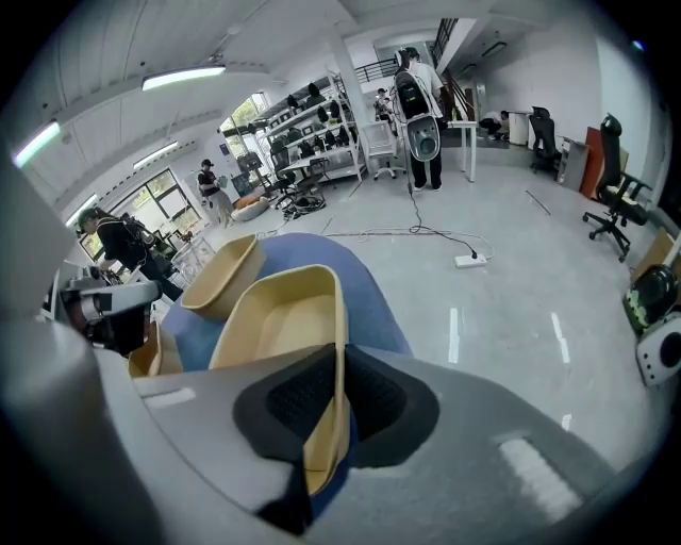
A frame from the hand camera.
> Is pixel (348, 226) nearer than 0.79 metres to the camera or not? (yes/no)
No.
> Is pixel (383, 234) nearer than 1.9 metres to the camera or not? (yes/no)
Yes.
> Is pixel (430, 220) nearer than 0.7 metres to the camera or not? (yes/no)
No.
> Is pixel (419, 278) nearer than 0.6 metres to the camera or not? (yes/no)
No.
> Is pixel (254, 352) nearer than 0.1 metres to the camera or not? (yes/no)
No.
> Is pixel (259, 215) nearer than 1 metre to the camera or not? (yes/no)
No.
